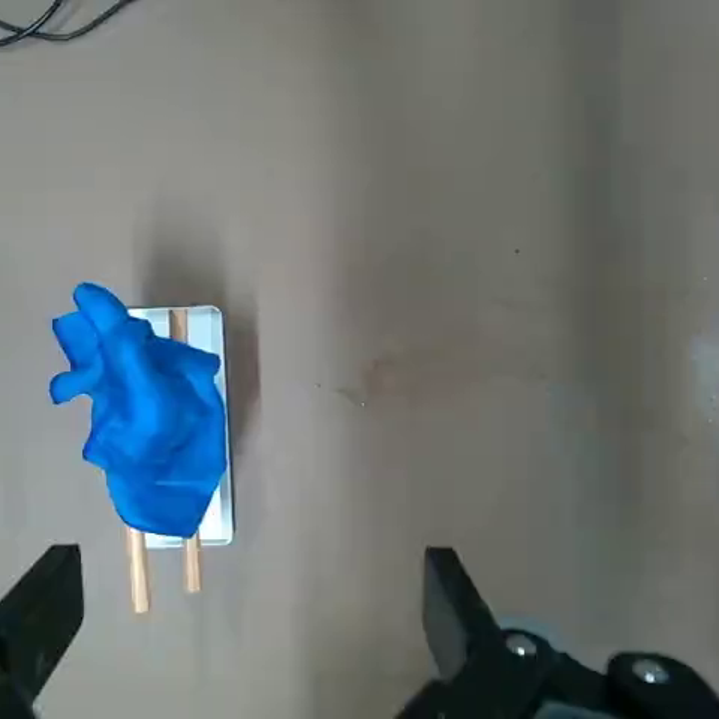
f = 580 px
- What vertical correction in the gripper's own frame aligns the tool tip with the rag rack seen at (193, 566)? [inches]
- It's 7.3 inches down.
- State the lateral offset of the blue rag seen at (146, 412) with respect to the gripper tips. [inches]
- Close to 3.6 inches left.
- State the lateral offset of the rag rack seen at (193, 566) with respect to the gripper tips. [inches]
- Close to 3.4 inches left.
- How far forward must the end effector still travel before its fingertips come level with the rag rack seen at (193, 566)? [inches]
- Roughly 14.6 inches ahead of the tips.
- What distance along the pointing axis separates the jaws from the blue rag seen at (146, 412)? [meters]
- Close to 0.241 meters.
